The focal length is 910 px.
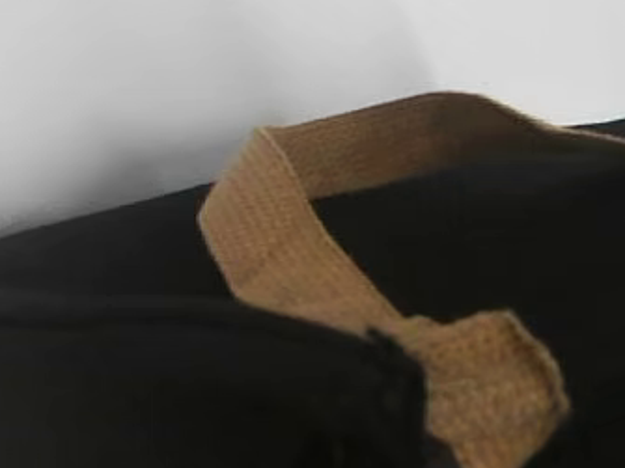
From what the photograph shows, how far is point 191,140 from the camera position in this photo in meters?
0.324

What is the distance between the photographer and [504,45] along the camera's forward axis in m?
0.396

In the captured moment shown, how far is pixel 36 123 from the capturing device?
0.301 meters

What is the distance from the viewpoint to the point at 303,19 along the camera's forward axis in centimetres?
35.0

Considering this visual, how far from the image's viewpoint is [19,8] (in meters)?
0.302

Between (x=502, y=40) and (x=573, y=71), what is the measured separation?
4.1cm

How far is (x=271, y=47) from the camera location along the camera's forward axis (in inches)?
13.49

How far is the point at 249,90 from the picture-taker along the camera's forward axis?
0.337m

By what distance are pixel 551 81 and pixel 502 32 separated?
3.2cm

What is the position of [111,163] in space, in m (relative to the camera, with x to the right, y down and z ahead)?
(-0.067, -0.023, 0.310)

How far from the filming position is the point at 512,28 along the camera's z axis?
0.398 meters

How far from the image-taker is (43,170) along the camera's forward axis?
0.300 m

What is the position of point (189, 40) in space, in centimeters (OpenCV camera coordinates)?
(-4.3, -6.8, 32.8)

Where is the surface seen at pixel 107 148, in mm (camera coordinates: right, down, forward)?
(-68, -28, 310)

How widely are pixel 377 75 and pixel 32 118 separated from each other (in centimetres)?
13.4
